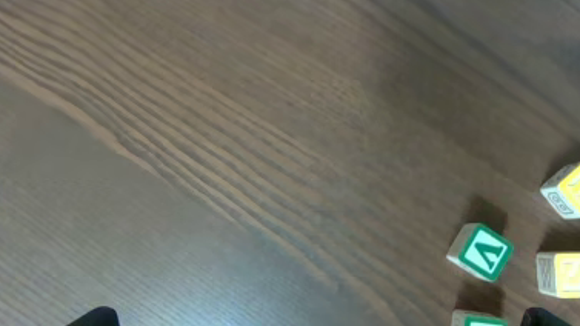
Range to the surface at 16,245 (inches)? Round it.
Approx. 15 inches
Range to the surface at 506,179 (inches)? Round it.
Approx. 15 inches
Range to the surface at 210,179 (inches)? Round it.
Approx. 15 inches
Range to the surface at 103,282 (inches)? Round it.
Approx. 15 inches
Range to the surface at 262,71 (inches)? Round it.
Approx. 16 inches
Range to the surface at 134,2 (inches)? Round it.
Approx. 16 inches
